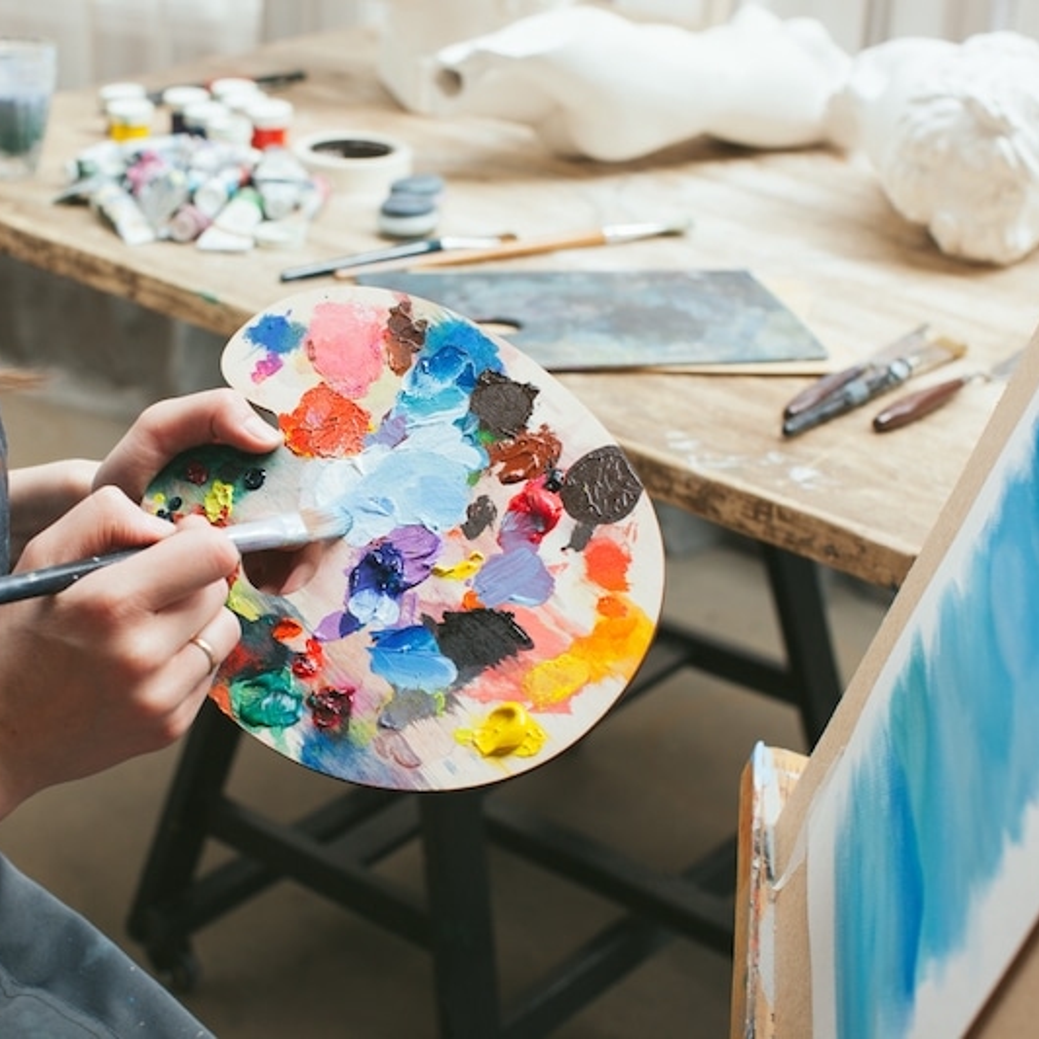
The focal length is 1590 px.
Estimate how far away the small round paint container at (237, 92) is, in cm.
184.0
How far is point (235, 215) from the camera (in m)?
1.499
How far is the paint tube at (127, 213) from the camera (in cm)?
151.9
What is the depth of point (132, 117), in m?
1.745
